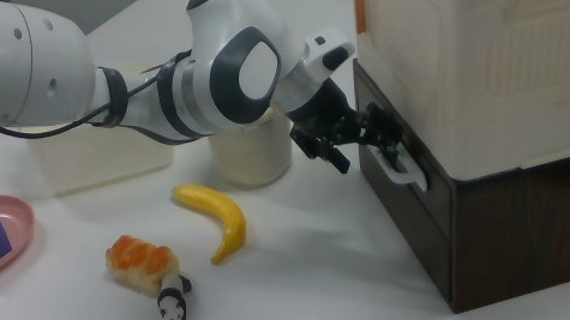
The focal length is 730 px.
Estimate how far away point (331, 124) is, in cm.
91.8
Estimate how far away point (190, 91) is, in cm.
79.5
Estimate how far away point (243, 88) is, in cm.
78.2
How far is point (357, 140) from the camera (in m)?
0.94
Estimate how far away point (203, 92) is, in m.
0.78
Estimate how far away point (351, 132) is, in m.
0.94
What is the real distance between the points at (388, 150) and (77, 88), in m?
0.45
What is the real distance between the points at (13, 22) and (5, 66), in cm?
4.2
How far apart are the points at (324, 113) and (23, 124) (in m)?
0.39
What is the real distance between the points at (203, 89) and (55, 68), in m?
0.20
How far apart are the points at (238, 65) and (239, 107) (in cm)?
4.5
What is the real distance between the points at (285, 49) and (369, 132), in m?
0.17
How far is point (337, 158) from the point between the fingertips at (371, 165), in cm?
4.9
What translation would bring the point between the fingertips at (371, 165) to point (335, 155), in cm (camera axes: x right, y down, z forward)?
-4.8, -1.5, 1.6
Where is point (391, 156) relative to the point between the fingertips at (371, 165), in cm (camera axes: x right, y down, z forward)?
1.9, -1.4, -5.0
